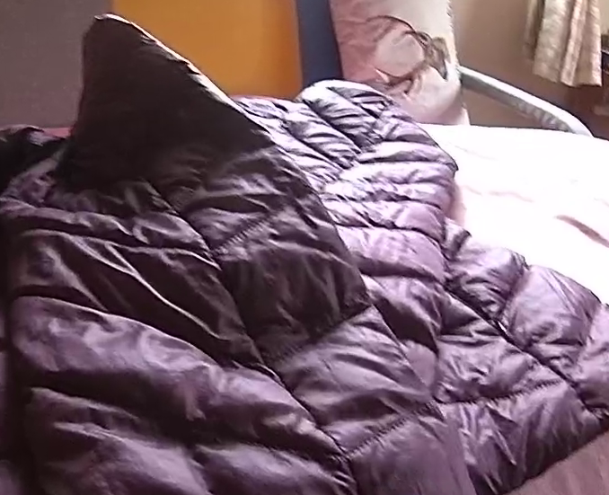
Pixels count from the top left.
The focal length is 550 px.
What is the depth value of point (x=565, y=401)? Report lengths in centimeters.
23.4 cm
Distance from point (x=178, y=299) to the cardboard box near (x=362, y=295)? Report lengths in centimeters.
not in view
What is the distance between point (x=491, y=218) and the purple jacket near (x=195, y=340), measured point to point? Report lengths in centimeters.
30.2 cm
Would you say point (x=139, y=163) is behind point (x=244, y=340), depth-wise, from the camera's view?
yes
